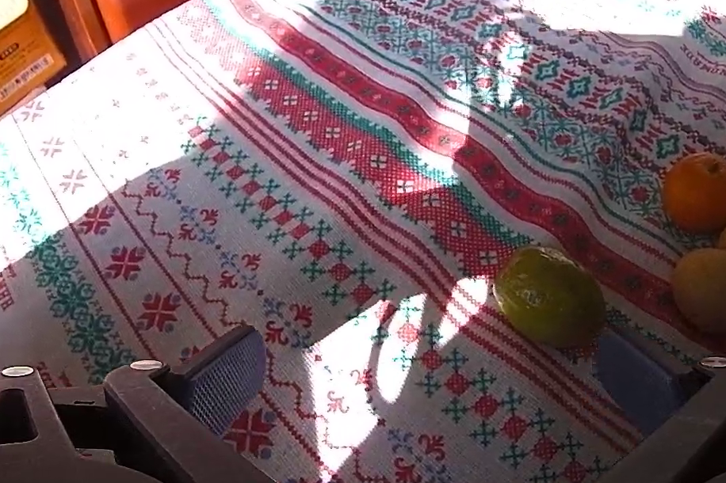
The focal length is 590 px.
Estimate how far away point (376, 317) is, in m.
0.18
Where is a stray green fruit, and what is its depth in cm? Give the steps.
Pixel: (550, 297)
Endpoints: (523, 334), (578, 264)
Size in pixels = √((578 - 523)² + (334 - 264)²) = 89 px
Actual size ≈ 2.6 cm
Depth = focal length × actual size / size in pixels = 590 × 2.6 / 89 = 17.2 cm
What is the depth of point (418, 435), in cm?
15.9
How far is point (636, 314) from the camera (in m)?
0.19
